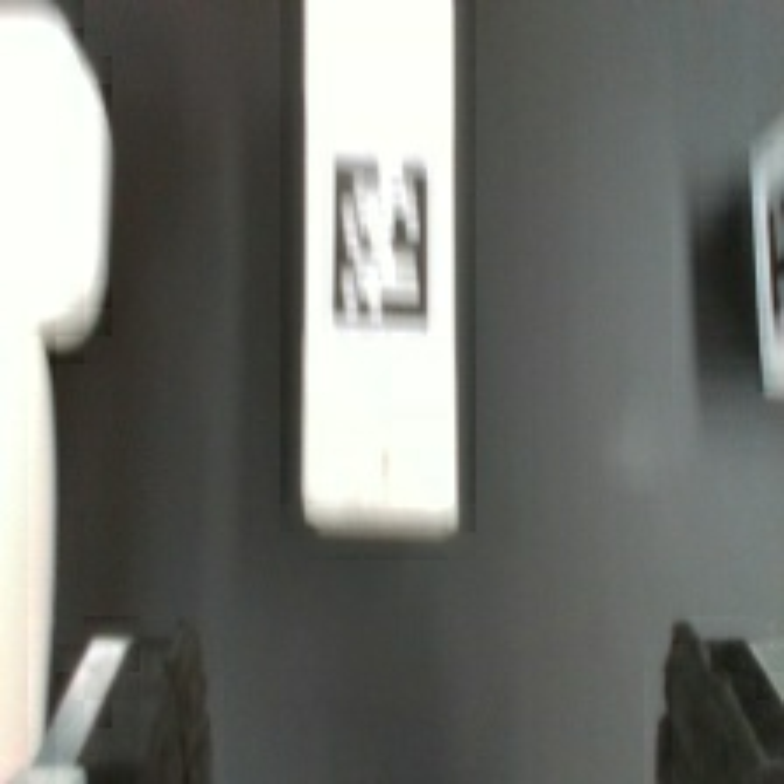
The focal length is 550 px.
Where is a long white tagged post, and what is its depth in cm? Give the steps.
Location: (379, 351)
Edges: (306, 269), (453, 269)
Size in the image = 453 − 306 = 147 px
Real size ≈ 2.9 cm
Depth = focal length × real size ÷ size in the image = 550 × 2.9 ÷ 147 = 10.9 cm
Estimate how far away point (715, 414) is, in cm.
14.5
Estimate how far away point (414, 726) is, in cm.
13.3
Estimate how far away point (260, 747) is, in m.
0.13
